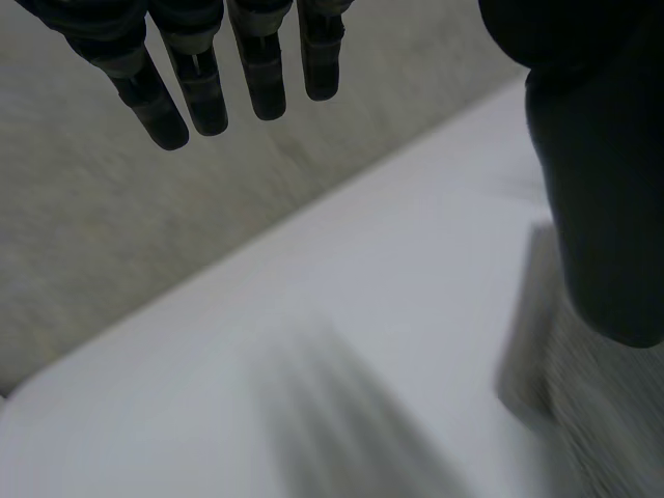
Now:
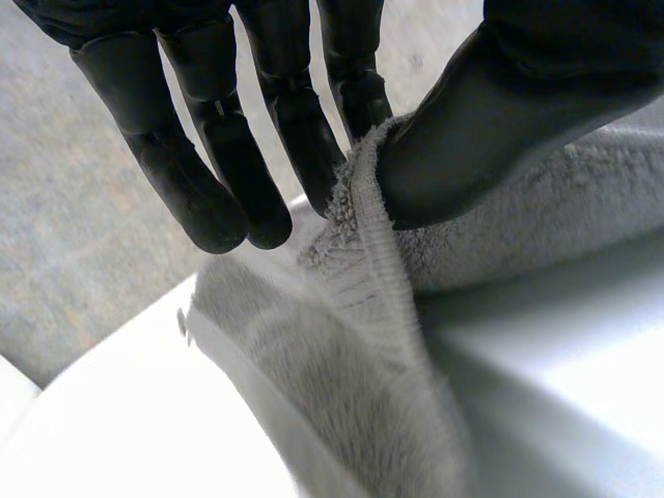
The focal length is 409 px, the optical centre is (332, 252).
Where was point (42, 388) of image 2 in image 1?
out of view
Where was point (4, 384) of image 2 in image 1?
out of view
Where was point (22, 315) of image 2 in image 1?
out of view
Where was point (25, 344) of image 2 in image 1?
out of view
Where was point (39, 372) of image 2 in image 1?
out of view
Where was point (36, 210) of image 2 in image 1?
out of view
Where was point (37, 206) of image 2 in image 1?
out of view
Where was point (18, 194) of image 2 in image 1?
out of view
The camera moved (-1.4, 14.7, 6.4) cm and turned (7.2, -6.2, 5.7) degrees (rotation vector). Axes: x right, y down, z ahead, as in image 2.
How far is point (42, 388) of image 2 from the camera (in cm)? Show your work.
Same point in image 1: out of view, so can't triangulate
Depth by eye ≈ 58.0 cm
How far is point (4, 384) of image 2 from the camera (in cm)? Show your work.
Same point in image 1: out of view, so can't triangulate
Depth by eye ≈ 51.4 cm
